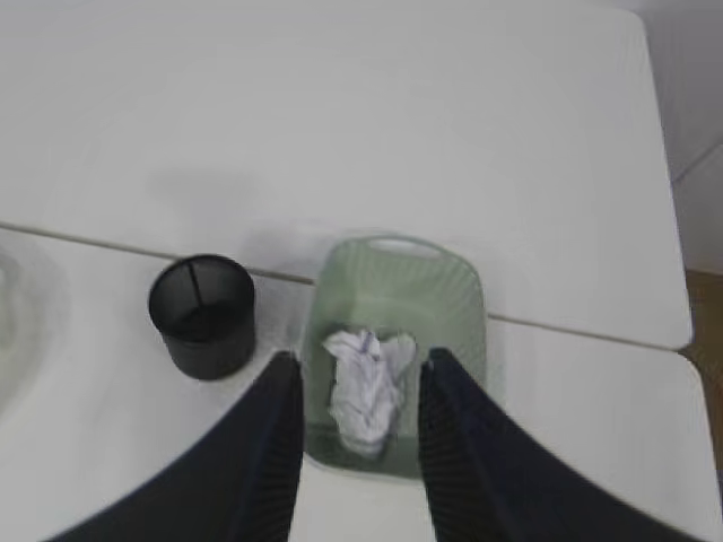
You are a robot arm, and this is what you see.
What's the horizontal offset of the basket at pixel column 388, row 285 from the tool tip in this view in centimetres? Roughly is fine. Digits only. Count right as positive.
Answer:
4
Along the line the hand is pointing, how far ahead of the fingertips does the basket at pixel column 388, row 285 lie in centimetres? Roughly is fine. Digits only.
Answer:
40
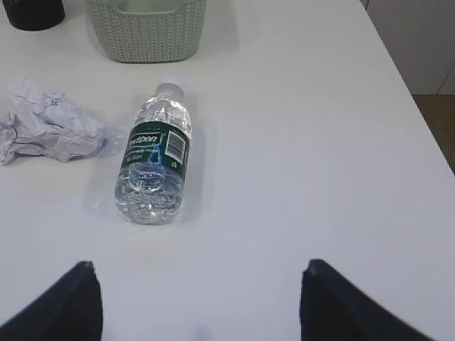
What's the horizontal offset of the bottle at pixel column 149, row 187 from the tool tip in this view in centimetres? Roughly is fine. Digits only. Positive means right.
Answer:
-4
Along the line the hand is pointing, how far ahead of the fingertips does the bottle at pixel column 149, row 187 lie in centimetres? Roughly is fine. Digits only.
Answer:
23
